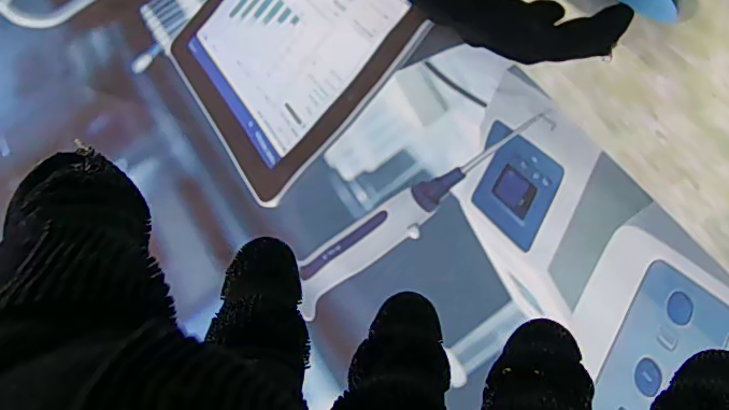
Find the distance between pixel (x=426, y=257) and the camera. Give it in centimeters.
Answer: 65.3 cm
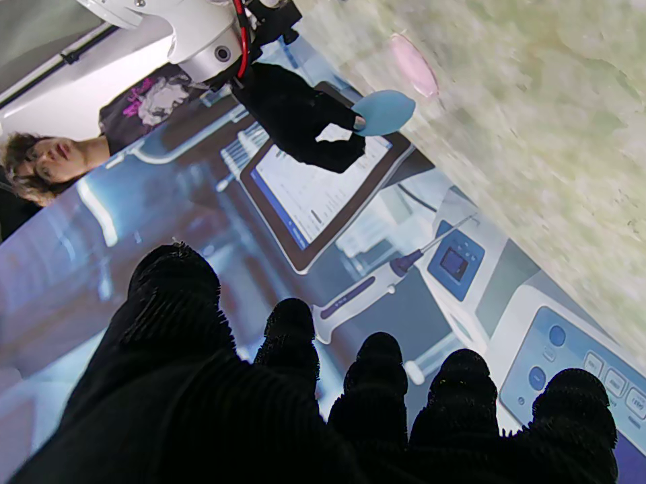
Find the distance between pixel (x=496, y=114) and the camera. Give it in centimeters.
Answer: 33.5 cm
